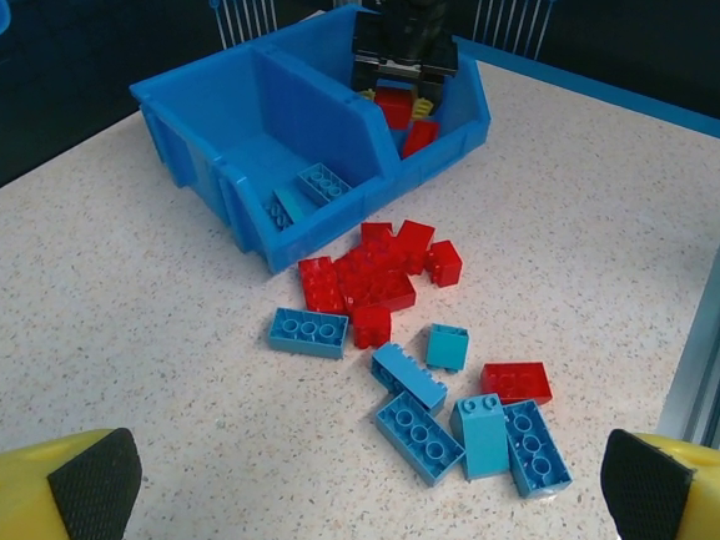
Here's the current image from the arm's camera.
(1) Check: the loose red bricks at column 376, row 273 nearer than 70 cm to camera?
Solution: yep
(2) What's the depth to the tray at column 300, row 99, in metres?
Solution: Roughly 0.525 m.
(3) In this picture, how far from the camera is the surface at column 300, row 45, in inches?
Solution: Approximately 23.4 in.
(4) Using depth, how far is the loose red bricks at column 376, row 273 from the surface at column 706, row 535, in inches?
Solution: It comes to 15.1 in.
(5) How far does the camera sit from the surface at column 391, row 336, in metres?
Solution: Depth: 0.433 m.
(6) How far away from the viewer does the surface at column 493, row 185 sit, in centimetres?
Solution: I'd estimate 56.3 cm.
